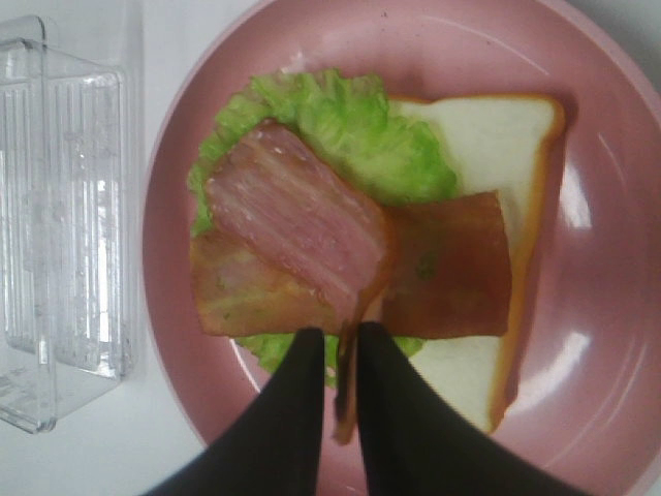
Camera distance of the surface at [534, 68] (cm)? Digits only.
16.3
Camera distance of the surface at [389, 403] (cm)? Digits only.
8.2
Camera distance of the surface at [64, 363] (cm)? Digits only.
31.5
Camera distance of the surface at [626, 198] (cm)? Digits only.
15.3
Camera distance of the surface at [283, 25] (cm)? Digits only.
20.0
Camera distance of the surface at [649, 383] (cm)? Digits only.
14.6
